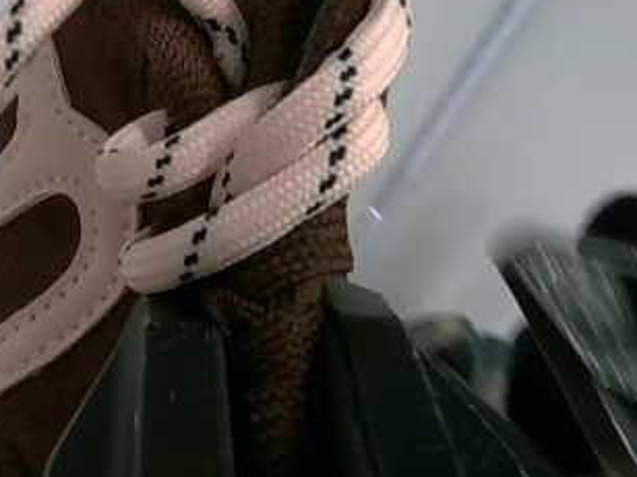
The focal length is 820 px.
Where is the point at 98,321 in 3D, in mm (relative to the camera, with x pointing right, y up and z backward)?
(-27, -10, -97)

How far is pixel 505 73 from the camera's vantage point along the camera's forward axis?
1.174 m

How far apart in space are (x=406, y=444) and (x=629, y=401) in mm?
50

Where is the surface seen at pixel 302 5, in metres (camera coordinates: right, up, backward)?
(-0.002, 0.025, -0.089)

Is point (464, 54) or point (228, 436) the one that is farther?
point (464, 54)

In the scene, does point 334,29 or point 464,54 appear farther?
point 464,54

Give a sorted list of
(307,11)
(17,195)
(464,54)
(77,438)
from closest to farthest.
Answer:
(77,438), (307,11), (17,195), (464,54)

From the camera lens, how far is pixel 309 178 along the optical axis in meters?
0.077

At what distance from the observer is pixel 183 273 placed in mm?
78

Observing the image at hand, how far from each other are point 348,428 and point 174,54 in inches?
1.88

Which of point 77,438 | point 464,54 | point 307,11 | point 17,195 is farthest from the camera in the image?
point 464,54

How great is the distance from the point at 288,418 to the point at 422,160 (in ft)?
3.727

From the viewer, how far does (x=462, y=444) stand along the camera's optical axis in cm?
6.9

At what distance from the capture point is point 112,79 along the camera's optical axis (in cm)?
10.2

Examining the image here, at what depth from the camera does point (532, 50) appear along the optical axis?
1.169 m

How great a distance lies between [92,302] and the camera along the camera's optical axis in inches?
3.92

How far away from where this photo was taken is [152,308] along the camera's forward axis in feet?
0.257

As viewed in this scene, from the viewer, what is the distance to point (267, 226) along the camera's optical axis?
7.7 cm

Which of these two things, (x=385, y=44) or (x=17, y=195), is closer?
(x=385, y=44)

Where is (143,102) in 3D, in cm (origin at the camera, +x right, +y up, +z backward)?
(-2.1, 1.6, -9.6)

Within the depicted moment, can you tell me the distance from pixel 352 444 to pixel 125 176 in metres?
0.038

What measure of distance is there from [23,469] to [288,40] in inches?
2.37

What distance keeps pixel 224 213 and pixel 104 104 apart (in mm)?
37
